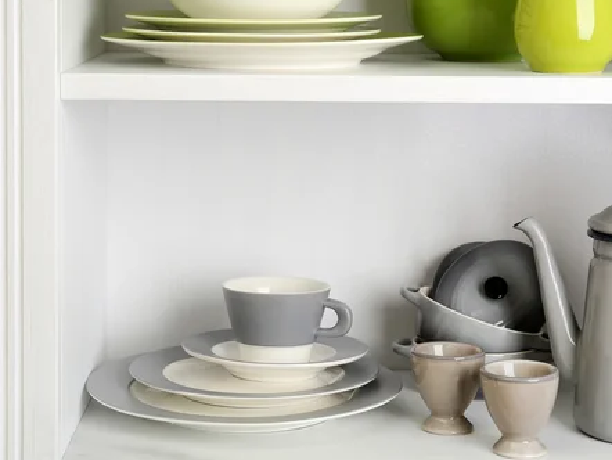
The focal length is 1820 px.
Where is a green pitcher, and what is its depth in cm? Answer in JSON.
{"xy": [573, 4], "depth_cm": 149.4}
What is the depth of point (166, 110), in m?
1.744
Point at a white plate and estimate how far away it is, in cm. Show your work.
Pixel: (265, 53)
Edge pixels: (104, 39), (417, 39)
Size in pixels = 417 - 104 = 313 px
Physical size ≈ 25.9 cm
Depth = focal length * physical size / size in pixels = 1820 * 25.9 / 313 = 150.6 cm
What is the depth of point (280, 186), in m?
1.751
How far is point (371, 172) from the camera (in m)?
1.753
